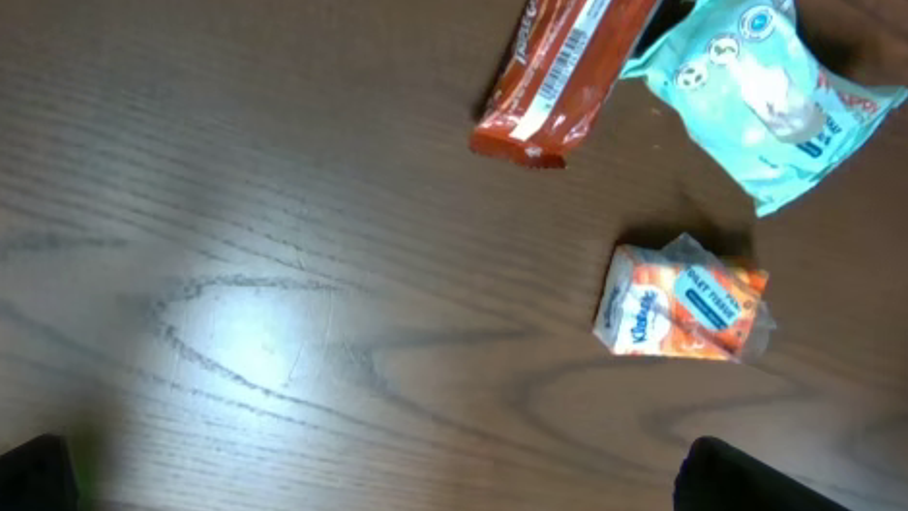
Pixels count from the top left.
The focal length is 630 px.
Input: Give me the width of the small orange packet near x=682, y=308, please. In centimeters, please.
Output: approximately 7.7 cm
